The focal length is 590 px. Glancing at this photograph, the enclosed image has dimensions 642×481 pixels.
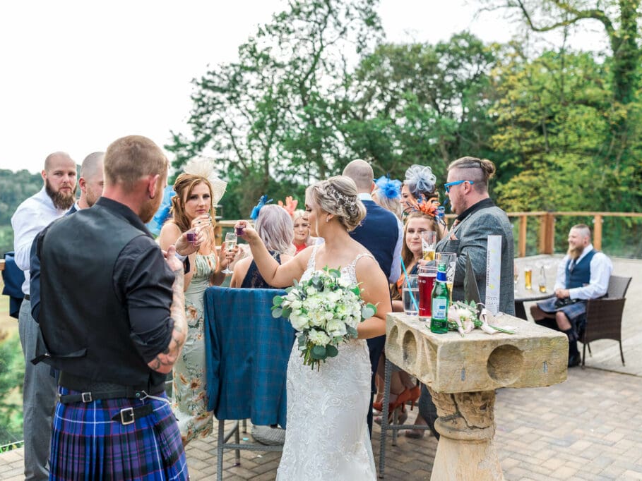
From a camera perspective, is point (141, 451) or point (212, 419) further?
point (212, 419)

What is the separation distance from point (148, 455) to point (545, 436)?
12.9ft

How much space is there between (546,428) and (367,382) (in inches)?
107

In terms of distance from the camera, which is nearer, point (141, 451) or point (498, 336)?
point (141, 451)

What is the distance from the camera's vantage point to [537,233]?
51.5 feet

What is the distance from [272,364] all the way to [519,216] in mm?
12647

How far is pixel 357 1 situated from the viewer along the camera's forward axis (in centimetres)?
2337

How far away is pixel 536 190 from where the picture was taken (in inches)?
950

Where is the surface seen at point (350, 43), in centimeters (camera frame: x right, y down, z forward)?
(120, -801, 2409)

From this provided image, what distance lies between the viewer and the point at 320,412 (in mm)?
3268

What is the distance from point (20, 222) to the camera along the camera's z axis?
3.82 meters

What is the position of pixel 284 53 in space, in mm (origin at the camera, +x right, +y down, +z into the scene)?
(-1443, -7372, 23362)

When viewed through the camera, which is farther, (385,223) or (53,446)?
(385,223)

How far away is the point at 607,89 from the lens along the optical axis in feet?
71.0

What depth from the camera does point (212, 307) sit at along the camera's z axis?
3.76 meters

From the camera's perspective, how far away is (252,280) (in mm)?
4188

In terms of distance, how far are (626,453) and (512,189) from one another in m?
21.1

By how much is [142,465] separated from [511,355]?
1689 millimetres

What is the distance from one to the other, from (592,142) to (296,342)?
22068 millimetres

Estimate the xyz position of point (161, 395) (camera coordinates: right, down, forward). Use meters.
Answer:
(-0.63, 0.61, 2.35)

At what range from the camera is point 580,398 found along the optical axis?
242 inches

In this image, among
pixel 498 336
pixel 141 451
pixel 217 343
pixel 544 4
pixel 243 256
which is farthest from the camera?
pixel 544 4

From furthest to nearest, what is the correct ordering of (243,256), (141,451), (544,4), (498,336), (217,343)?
(544,4) > (243,256) > (217,343) > (498,336) > (141,451)
